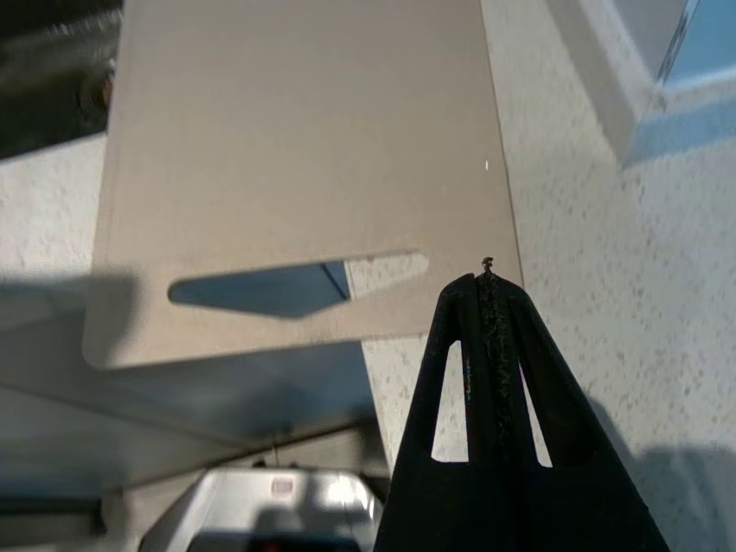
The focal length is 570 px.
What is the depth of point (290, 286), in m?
0.329
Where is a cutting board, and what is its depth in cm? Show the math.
Pixel: (306, 152)
Edges: (103, 183), (507, 183)
Size in the image = 507 - 103 = 404 px
Real size ~ 25.1 cm
Depth = focal length * real size / size in the image = 570 * 25.1 / 404 = 35.4 cm
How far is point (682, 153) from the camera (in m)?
0.314
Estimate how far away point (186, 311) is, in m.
0.316
